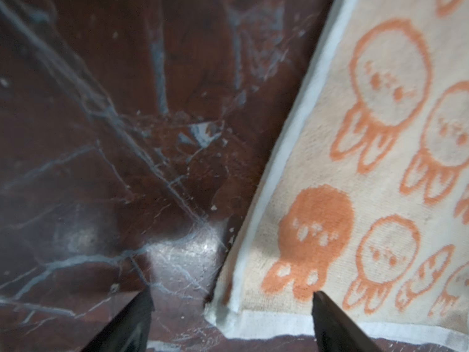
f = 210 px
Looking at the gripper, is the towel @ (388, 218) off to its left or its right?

right

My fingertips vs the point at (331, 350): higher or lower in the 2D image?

higher

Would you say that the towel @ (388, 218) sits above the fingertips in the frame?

yes

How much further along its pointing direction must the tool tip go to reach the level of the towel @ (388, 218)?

4.5 cm

